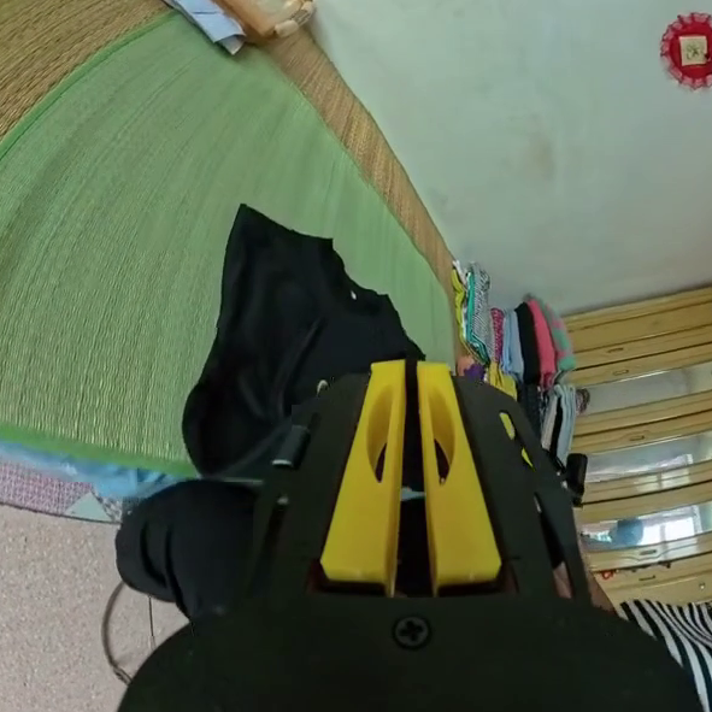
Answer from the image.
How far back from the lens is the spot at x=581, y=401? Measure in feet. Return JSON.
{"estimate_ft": 6.0}
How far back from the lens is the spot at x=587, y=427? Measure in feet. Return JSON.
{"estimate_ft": 5.8}
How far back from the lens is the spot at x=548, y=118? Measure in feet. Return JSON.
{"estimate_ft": 3.1}
